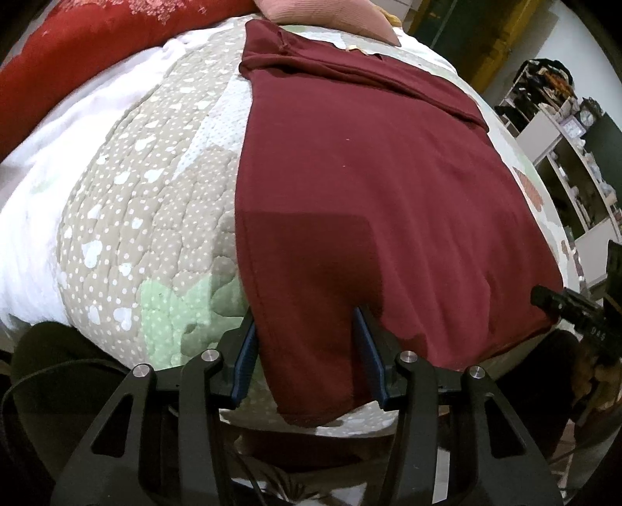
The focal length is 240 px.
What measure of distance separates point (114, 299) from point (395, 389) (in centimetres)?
14.3

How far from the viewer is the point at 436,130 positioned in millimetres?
223

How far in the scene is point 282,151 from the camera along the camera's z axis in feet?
0.503

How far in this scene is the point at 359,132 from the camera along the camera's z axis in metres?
0.178

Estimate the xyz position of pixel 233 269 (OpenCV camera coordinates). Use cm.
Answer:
(-4.0, 0.8, 12.4)

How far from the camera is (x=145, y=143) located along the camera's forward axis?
141 millimetres

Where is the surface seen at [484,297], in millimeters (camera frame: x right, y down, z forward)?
(136, 33, 146)

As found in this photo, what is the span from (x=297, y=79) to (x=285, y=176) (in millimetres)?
155

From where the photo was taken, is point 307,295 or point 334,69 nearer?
point 307,295

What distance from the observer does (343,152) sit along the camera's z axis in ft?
0.536

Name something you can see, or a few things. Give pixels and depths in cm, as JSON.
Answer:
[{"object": "dark red shirt", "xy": [369, 187], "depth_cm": 15.4}, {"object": "quilt", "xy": [148, 218], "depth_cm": 11.9}]

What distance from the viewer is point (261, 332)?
10.5 centimetres

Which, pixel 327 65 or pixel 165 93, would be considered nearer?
pixel 165 93

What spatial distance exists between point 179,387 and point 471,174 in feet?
0.954

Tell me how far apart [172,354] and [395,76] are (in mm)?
394

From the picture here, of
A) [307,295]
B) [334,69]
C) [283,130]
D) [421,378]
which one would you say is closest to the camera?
[421,378]

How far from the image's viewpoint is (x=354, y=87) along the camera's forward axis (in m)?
0.229

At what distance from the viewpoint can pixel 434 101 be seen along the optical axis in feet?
0.849
